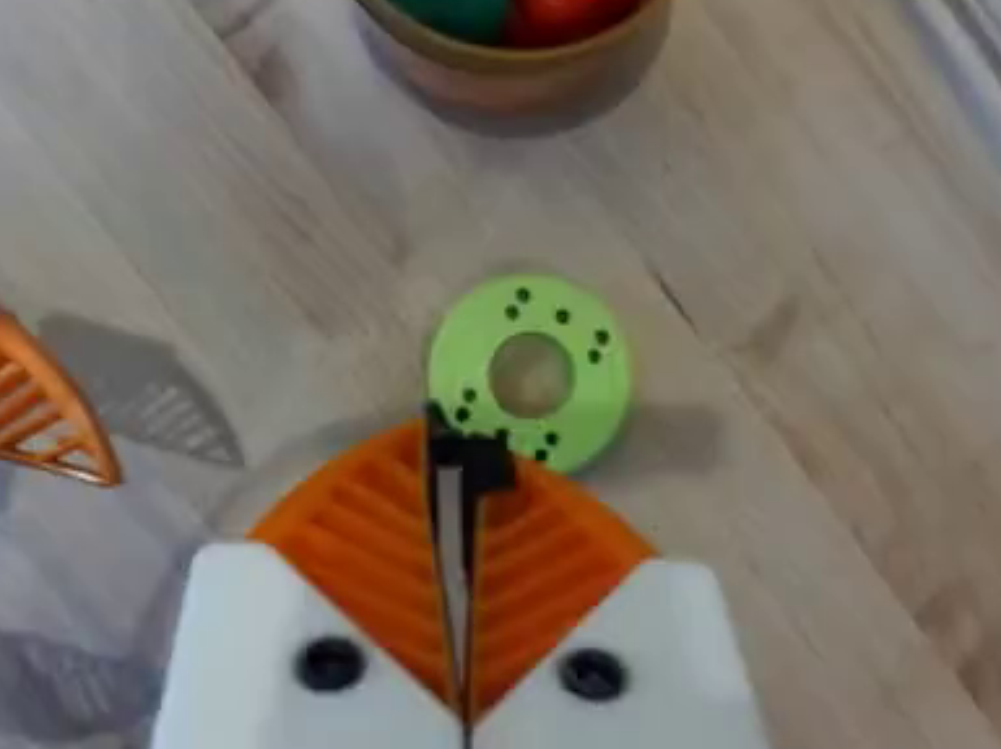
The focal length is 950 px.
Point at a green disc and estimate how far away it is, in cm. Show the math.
Pixel: (526, 302)
Endpoints: (442, 325), (627, 402)
Apparent span = sqrt((627 - 442)^2 + (402 - 325)^2) = 200 px
Physical span: about 8.6 cm
Depth = focal length * physical span / apparent span = 950 * 8.6 / 200 = 40.9 cm
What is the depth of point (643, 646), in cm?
14.6
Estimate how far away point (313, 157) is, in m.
0.419
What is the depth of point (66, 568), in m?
0.417
